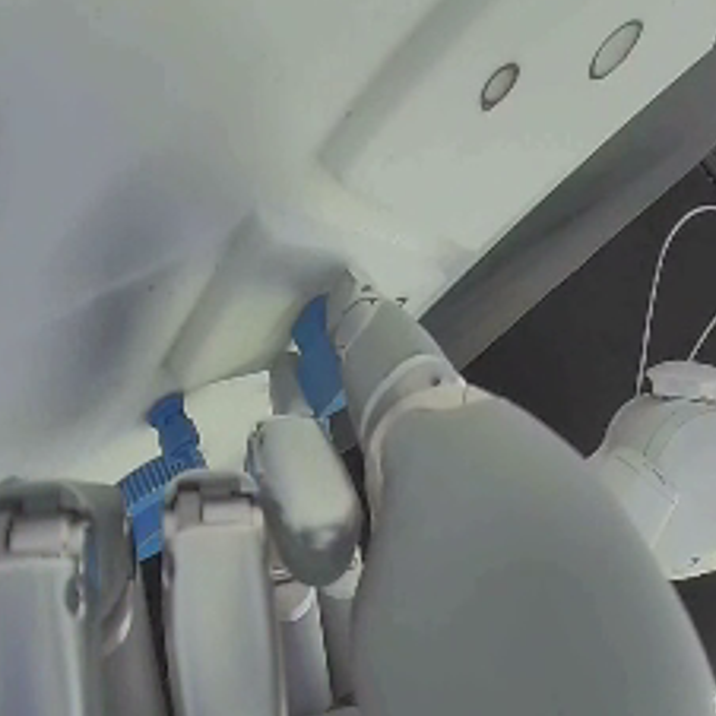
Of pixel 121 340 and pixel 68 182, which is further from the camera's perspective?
pixel 121 340

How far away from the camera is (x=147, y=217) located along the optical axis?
8.0 centimetres

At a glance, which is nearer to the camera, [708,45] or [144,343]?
[144,343]

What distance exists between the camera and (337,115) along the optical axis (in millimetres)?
93

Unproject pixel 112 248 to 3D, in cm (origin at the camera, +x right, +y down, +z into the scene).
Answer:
(-4.9, -1.9, 7.9)

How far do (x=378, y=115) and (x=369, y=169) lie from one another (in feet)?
0.042

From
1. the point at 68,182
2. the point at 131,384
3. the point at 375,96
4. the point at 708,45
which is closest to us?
the point at 68,182

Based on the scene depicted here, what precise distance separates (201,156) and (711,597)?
4.465 feet

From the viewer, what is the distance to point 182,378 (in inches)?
4.85

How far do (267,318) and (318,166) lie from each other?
0.043 meters

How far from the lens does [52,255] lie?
69mm

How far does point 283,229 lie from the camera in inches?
4.25

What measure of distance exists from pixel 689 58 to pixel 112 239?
25.0cm

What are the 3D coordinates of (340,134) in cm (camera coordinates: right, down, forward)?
(-0.5, -4.2, 9.7)

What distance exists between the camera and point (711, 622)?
0.826 meters

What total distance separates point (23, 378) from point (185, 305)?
0.044m

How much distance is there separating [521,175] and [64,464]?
0.603 feet

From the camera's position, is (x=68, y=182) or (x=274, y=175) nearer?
(x=68, y=182)

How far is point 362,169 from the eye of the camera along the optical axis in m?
0.102

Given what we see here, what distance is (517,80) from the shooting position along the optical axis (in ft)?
0.341

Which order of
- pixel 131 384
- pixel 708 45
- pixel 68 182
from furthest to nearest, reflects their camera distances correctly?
pixel 708 45
pixel 131 384
pixel 68 182

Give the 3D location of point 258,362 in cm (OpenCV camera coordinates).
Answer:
(-3.4, 0.1, 14.6)

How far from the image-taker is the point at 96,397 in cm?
11.0
